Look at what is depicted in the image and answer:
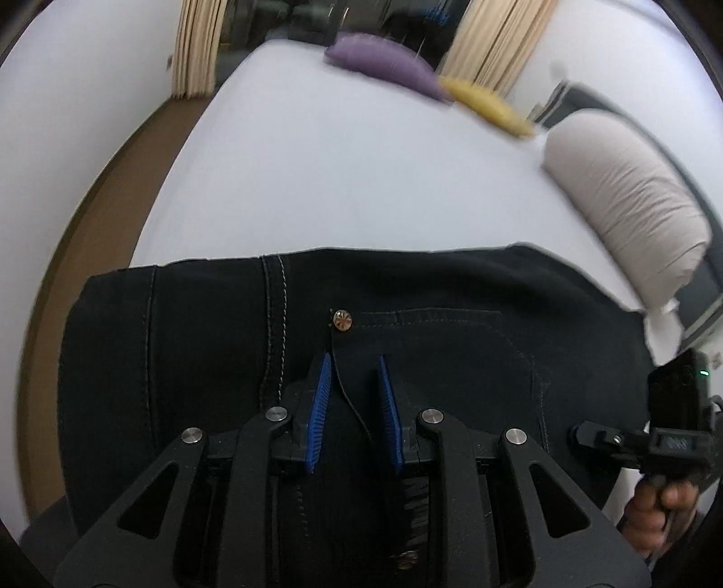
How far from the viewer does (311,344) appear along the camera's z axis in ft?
0.41

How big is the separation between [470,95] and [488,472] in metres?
1.13

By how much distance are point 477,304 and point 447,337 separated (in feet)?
0.12

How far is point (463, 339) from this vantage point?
0.488ft

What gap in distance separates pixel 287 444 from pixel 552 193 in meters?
0.72

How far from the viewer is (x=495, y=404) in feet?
0.44

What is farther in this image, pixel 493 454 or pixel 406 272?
pixel 406 272

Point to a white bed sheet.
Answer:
[339,172]

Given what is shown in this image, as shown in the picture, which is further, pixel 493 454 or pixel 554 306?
pixel 554 306

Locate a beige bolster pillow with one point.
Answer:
(633, 199)

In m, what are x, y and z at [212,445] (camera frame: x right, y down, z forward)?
(-0.043, 0.045, 0.066)

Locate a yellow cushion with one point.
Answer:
(488, 106)

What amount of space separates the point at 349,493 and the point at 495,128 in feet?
3.52

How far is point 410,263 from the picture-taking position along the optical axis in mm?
157

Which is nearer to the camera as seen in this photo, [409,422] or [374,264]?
[409,422]

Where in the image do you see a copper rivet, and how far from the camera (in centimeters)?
[341,319], 13.3 centimeters

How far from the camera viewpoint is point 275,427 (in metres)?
0.07

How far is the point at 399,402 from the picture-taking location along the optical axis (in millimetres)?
87

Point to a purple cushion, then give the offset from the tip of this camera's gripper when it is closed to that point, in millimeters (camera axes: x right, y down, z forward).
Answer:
[384, 68], offset (74, -650, 437)

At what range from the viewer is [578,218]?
508mm

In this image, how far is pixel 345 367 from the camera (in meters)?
0.12

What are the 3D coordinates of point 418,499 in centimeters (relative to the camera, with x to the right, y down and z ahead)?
(2.6, 8.8, 9.4)
